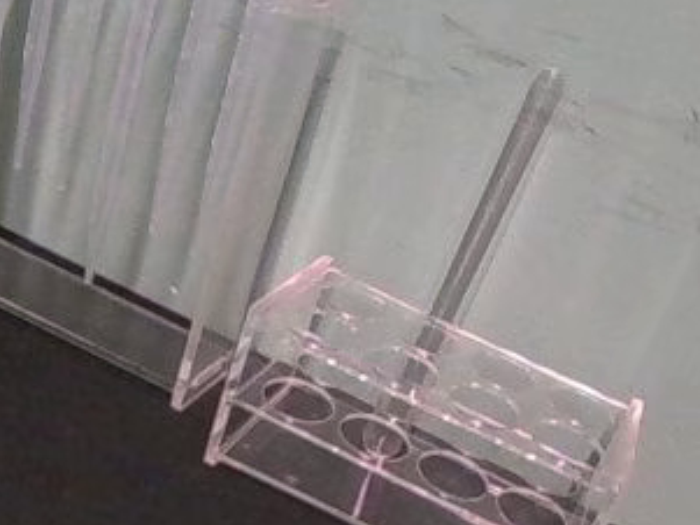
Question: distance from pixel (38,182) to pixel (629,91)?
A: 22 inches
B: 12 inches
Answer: B

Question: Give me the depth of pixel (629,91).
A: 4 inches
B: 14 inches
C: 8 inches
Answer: B

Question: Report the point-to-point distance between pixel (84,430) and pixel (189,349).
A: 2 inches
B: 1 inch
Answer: A

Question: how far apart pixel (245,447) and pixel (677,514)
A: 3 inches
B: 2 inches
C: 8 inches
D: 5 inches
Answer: C

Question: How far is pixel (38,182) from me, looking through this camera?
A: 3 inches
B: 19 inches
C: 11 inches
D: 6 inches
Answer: B

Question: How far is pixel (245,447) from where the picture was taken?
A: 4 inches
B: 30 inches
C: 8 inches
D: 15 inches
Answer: D

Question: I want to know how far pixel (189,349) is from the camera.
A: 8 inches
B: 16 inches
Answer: B

